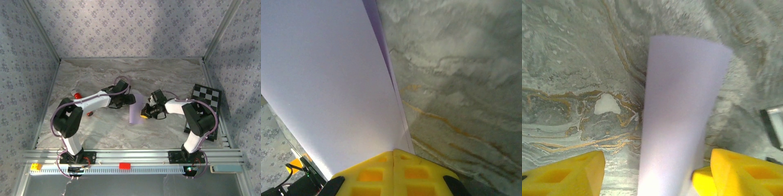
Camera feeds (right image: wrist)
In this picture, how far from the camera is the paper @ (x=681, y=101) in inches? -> Its depth is about 6.3 in.
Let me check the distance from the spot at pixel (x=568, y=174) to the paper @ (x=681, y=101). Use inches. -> My estimate is 4.5 in.
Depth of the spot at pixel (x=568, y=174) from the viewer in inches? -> The depth is 2.6 in.
